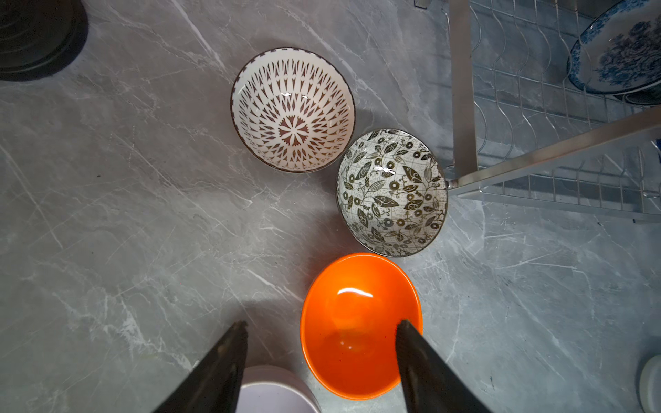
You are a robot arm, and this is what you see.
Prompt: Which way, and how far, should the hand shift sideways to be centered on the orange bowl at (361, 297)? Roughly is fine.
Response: Approximately 4cm to the right.

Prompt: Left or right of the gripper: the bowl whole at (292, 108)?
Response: Left, judging by the image.

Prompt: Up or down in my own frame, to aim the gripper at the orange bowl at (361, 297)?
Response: It's down in the gripper's frame.

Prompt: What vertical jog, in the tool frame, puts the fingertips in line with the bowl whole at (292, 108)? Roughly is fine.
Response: Go 6cm up.

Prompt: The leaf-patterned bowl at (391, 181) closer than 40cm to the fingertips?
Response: Yes.

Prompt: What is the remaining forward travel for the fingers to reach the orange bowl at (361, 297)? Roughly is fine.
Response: 11cm ahead.

